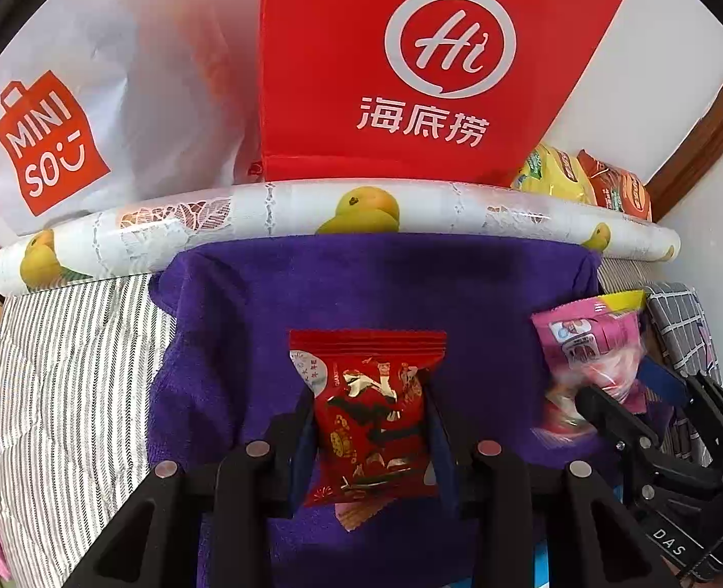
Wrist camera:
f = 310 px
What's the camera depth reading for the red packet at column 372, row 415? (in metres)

0.092 m

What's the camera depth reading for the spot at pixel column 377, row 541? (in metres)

0.131 m

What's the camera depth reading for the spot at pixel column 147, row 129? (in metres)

0.135 m

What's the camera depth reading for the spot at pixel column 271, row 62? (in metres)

0.141 m

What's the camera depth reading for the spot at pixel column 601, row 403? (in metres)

0.112 m

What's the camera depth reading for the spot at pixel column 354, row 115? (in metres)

0.186 m

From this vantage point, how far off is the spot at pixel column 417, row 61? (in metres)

0.150 m

